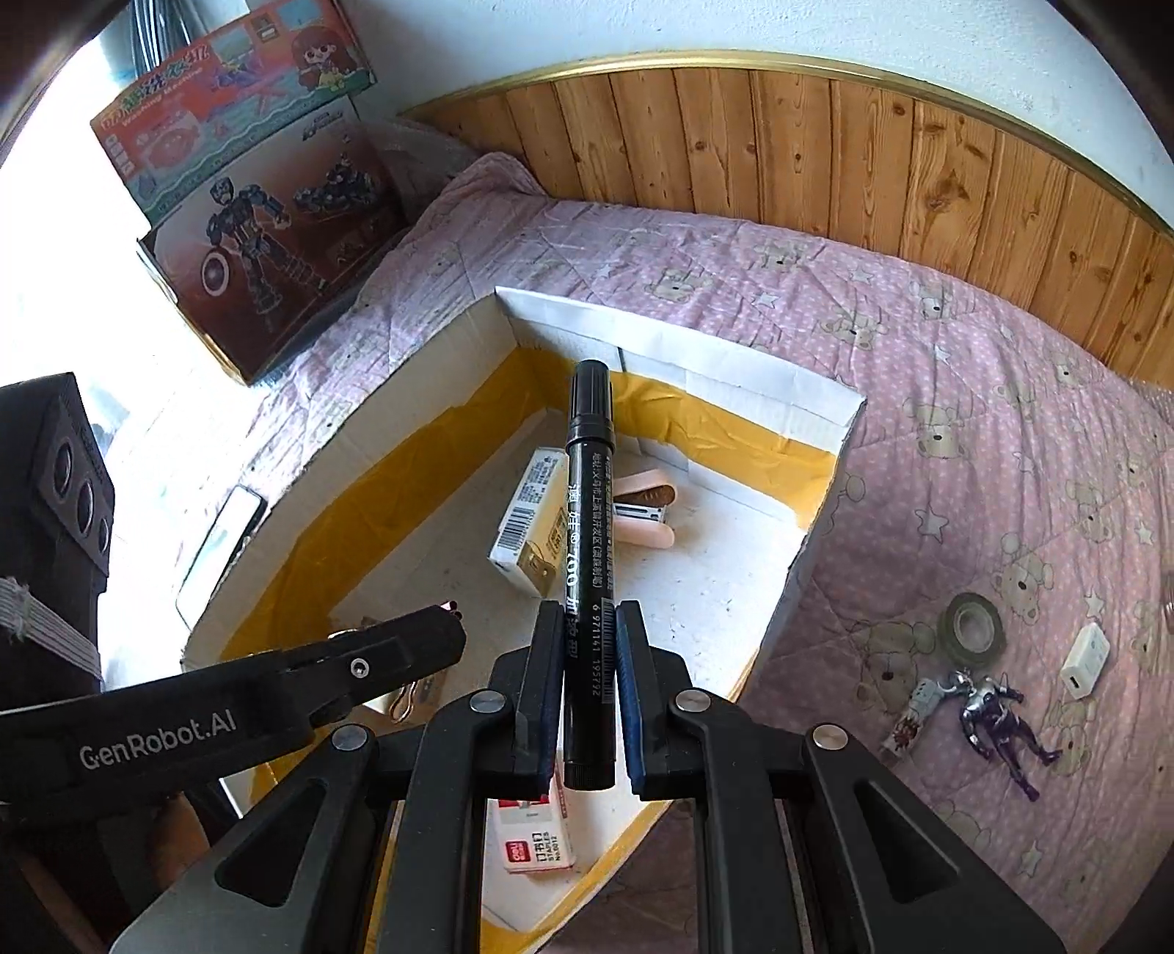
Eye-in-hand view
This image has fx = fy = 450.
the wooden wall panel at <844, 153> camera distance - 31.8 cm
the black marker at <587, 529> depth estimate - 12.6 cm
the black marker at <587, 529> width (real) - 1.3 cm
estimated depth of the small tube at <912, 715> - 17.7 cm
